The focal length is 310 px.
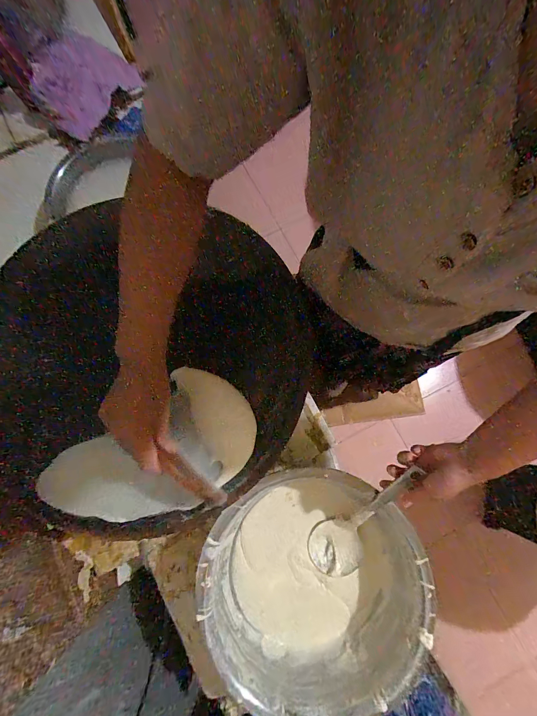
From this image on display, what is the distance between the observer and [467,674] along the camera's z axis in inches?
48.40

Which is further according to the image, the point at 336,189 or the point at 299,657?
the point at 299,657

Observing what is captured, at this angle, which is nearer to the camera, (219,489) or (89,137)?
(219,489)

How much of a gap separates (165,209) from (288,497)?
2.054ft

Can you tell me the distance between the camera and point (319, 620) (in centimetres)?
64.6

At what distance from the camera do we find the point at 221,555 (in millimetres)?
624

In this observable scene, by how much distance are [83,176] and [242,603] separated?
104.0cm

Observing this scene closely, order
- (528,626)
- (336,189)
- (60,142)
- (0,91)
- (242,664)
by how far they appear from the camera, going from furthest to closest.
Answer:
(528,626), (60,142), (0,91), (242,664), (336,189)

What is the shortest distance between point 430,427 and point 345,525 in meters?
0.804

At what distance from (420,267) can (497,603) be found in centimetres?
157.0

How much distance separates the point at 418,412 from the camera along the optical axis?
1284 mm

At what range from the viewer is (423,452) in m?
0.481

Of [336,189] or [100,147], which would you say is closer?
[336,189]

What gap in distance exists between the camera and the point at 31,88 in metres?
0.748

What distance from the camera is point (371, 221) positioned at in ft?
1.225

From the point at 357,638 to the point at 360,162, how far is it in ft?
2.744

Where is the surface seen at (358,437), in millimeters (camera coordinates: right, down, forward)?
(374, 330, 1274)

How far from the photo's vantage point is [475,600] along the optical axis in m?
1.265

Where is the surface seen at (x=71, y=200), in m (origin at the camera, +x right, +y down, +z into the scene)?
(-0.496, -0.396, 0.769)

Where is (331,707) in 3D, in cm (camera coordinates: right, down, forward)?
(11.0, 60.8, 53.2)

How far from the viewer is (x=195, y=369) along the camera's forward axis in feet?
1.510

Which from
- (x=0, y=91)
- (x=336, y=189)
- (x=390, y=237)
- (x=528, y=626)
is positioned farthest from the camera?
(x=528, y=626)

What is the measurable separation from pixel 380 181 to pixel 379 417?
1111 millimetres
